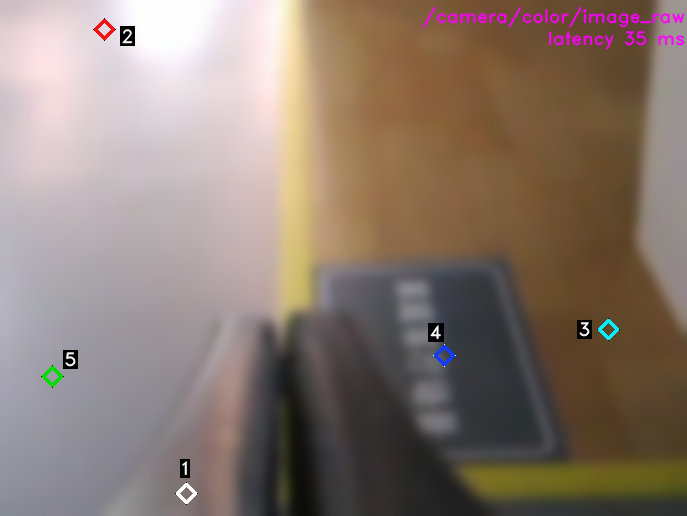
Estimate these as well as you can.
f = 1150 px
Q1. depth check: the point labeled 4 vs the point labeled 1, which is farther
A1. point labeled 4

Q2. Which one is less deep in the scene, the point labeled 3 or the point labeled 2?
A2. point labeled 3

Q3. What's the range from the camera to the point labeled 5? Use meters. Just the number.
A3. 1.6

